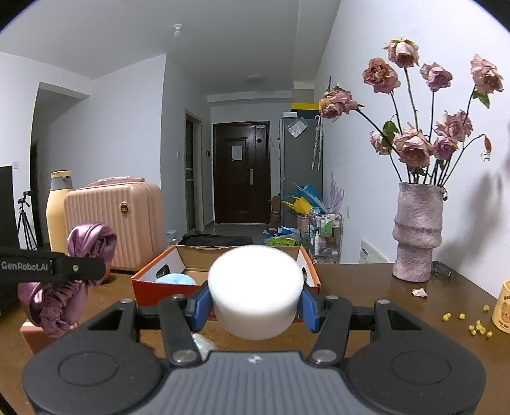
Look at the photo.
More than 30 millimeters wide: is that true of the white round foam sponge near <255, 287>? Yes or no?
Yes.
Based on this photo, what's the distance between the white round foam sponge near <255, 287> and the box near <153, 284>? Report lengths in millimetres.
317 millimeters or so.
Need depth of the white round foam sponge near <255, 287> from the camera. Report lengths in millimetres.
Roughly 120 millimeters.
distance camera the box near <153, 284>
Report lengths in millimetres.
Looks like 376 millimeters.
